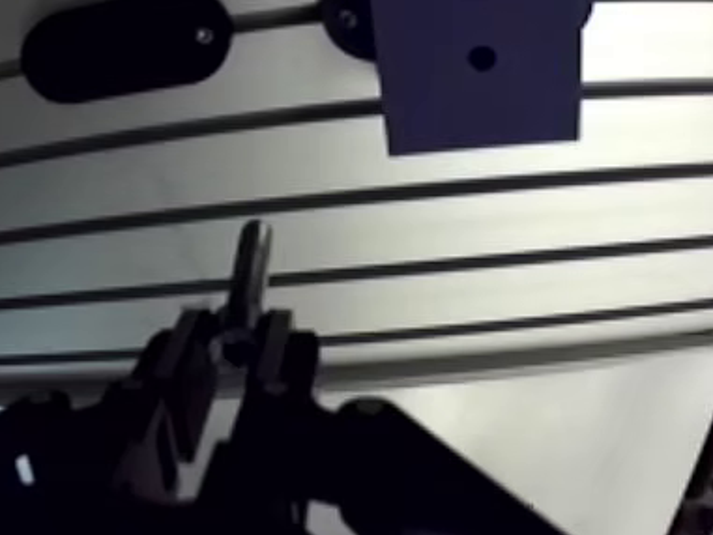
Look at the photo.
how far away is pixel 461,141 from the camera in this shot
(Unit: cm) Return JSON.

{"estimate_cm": 26.5}

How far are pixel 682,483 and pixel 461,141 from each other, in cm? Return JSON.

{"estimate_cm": 40.5}

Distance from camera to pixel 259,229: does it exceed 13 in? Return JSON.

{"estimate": false}

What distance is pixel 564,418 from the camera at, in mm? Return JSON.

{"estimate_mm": 462}

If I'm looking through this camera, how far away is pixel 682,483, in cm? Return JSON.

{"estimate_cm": 51.9}

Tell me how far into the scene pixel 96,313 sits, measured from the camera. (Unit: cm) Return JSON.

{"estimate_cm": 42.0}

